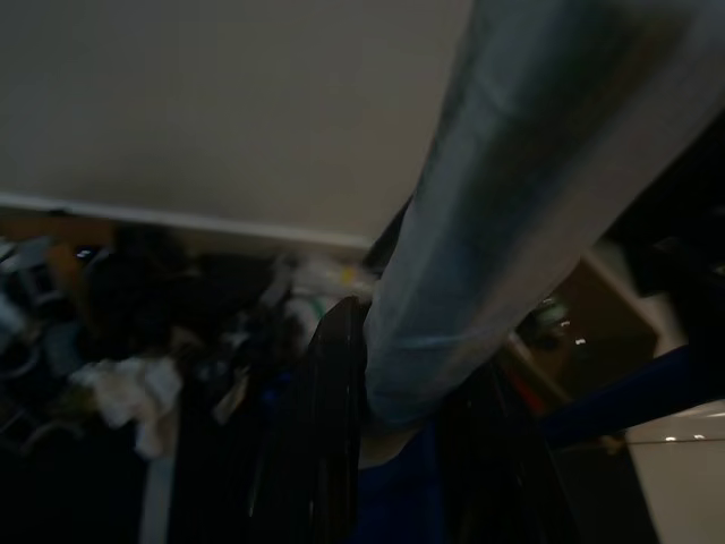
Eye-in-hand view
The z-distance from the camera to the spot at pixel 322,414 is 0.06 m.
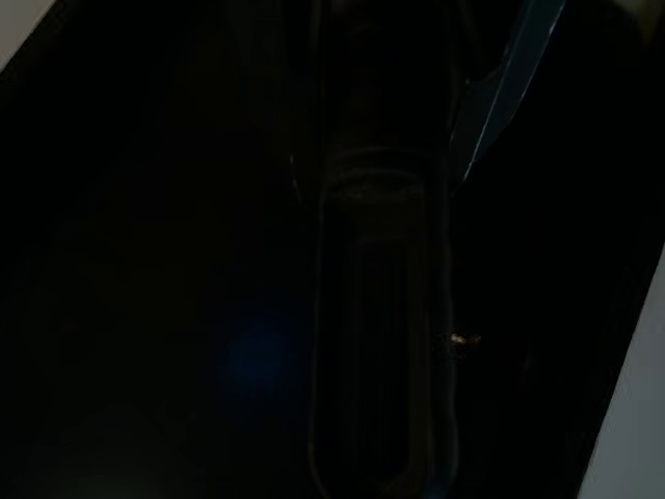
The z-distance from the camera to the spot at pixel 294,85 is 0.06 m.
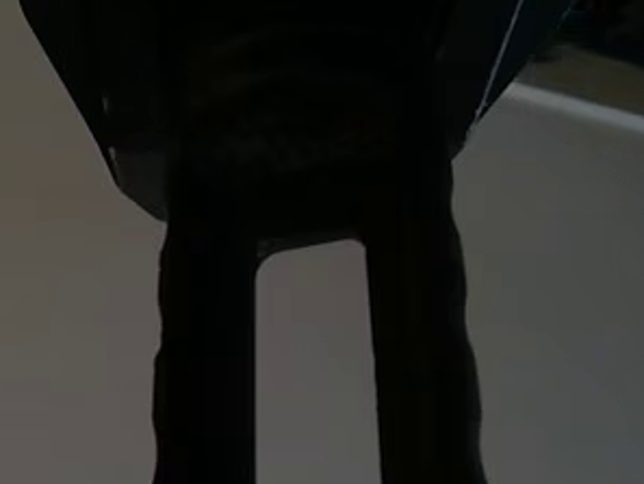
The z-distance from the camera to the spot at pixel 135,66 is 0.07 m.
